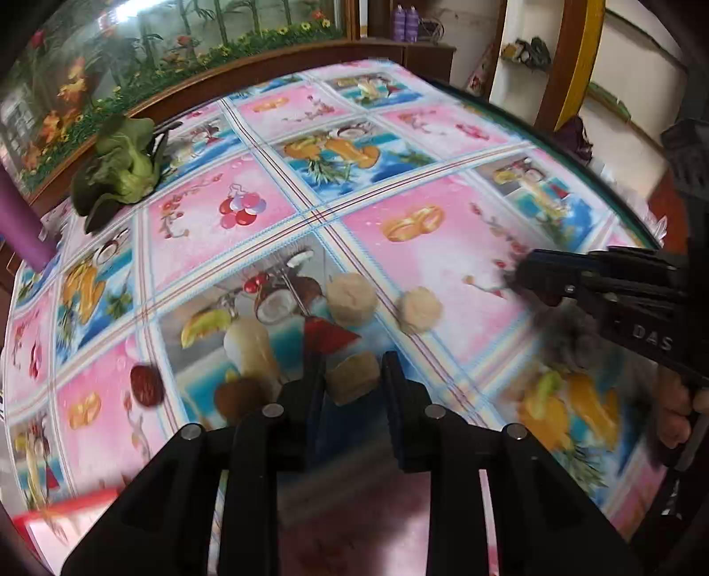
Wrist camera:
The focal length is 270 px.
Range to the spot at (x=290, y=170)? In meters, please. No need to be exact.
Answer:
0.22
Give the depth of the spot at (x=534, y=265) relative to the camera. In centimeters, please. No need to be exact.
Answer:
13
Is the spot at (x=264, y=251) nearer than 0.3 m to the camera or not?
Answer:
yes
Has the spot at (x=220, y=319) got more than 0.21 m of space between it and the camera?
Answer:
no
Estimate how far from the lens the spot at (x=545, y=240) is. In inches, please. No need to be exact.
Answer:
7
